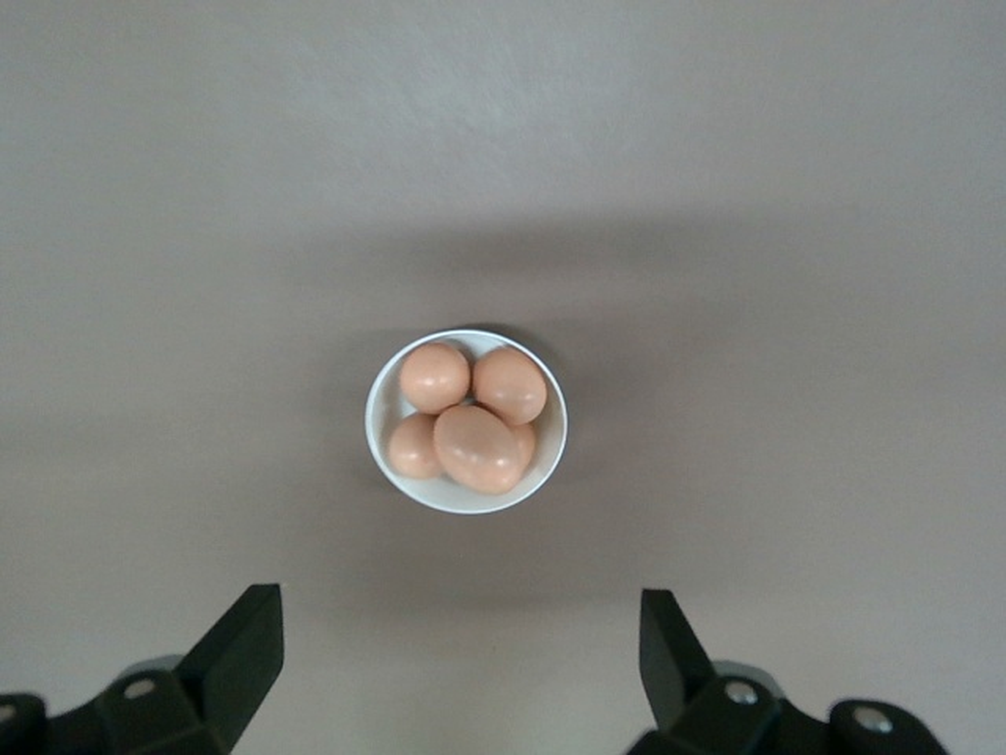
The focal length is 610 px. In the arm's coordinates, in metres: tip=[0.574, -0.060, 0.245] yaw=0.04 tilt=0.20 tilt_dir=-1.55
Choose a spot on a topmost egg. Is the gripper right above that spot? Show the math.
Topmost egg: pixel (508, 381)
Spot straight below the gripper: (485, 376)
Offset right in the picture ≈ 0.013 m
Offset up in the picture ≈ -0.003 m
Picture right, in the arm's axes = (cos(yaw), sin(yaw)) = (cos(0.04), sin(0.04)) = (0.999, 0.040)
Picture up, in the arm's axes = (-sin(yaw), cos(yaw)) = (-0.040, 0.999)
Move = offset right * picture right + offset up * picture up = 0.013 * (0.999, 0.040) + (-0.003) * (-0.040, 0.999) = (0.013, -0.002) m
New position = tip + move = (0.574, -0.060) + (0.013, -0.002) = (0.587, -0.062) m
Distance to move = sqrt(0.013^2 + (-0.002)^2) = 0.013 m
Lined up (within 0.02 m)? 0.013 < 0.02, so yes
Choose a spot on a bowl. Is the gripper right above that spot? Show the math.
Bowl: pixel (442, 494)
Spot straight below the gripper: (485, 376)
Offset right in the picture ≈ -0.030 m
Offset up in the picture ≈ -0.083 m
Picture right, in the arm's axes = (cos(yaw), sin(yaw)) = (cos(0.04), sin(0.04)) = (0.999, 0.040)
Picture up, in the arm's axes = (-sin(yaw), cos(yaw)) = (-0.040, 0.999)
Move = offset right * picture right + offset up * picture up = -0.030 * (0.999, 0.040) + (-0.083) * (-0.040, 0.999) = (-0.027, -0.084) m
New position = tip + move = (0.574, -0.060) + (-0.027, -0.084) = (0.547, -0.144) m
Distance to move = sqrt((-0.027)^2 + (-0.084)^2) = 0.088 m
Lined up (within 0.02 m)? 0.088 >= 0.02, so no
